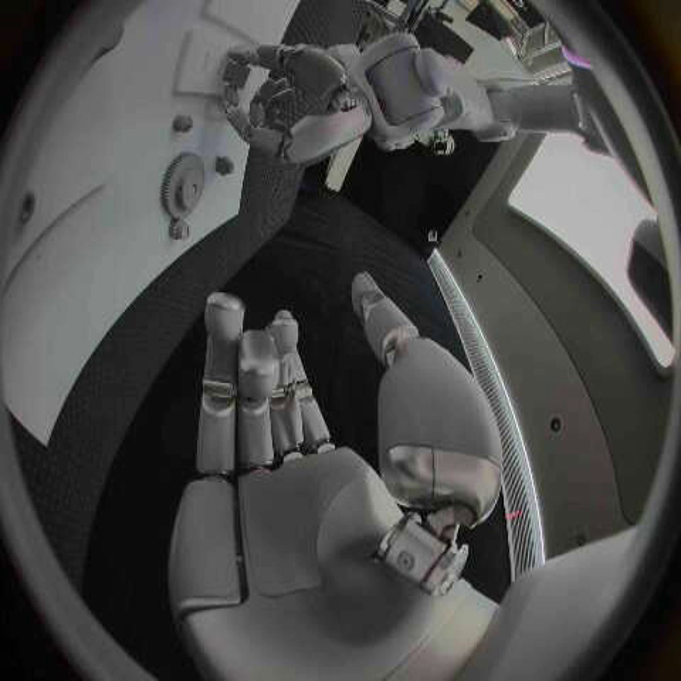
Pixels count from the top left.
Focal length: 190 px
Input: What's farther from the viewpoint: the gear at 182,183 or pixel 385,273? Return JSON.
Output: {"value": "pixel 385,273"}
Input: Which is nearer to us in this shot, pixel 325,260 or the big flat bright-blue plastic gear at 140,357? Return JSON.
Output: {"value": null}
